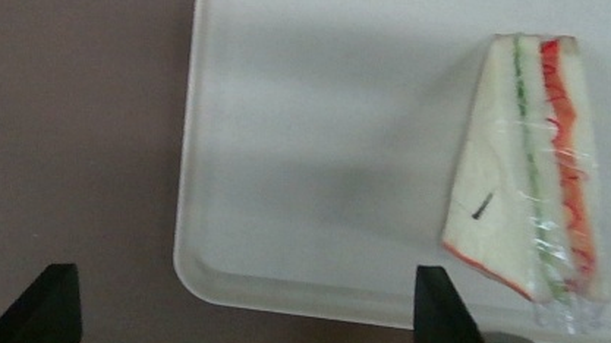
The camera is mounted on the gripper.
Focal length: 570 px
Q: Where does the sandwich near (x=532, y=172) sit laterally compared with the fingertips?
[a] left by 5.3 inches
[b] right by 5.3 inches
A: b
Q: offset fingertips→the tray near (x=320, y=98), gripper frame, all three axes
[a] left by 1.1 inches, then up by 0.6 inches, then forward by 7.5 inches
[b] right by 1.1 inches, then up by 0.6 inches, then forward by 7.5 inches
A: b
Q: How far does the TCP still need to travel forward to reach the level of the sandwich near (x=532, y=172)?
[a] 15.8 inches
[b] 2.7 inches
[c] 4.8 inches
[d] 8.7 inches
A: c
